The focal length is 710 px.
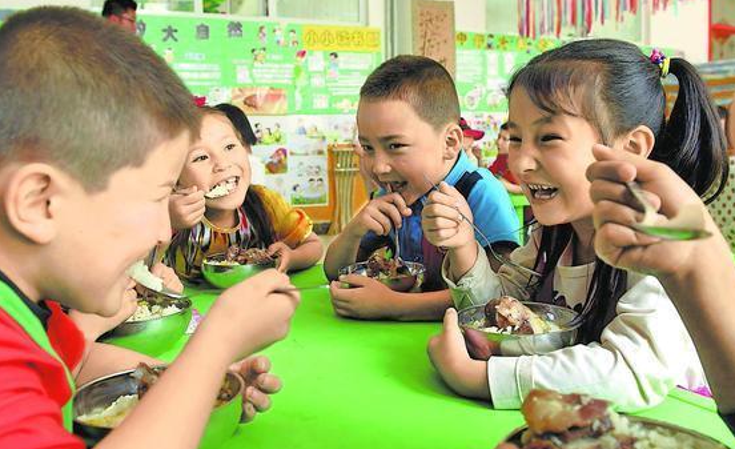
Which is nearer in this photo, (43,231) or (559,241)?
(43,231)

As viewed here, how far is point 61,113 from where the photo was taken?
67cm

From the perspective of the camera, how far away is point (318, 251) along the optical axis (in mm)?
1952

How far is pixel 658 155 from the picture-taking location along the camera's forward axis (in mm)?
1239

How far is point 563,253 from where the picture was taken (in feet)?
4.39

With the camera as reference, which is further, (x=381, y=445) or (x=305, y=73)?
(x=305, y=73)

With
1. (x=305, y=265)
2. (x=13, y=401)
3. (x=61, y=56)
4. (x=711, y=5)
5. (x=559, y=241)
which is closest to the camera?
(x=13, y=401)

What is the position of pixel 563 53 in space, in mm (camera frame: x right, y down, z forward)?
(347, -301, 1247)

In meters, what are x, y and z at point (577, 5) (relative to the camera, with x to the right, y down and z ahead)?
(1.16, -1.21, 3.92)

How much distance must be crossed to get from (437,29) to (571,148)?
175 inches

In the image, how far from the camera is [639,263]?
703 mm

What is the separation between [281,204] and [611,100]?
1.22 m

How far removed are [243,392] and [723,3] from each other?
28.8ft

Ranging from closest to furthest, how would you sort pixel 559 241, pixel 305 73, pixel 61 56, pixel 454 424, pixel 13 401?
pixel 13 401, pixel 61 56, pixel 454 424, pixel 559 241, pixel 305 73

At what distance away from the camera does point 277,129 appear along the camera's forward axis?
5017 mm

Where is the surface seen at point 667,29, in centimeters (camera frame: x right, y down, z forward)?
(296, -192, 695)

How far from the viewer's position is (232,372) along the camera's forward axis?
2.82 ft

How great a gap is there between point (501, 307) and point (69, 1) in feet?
13.5

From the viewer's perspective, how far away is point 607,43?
4.07 feet

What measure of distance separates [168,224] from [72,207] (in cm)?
12

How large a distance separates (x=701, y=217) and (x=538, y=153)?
23.2 inches

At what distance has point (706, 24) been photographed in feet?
24.1

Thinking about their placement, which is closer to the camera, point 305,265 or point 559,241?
point 559,241
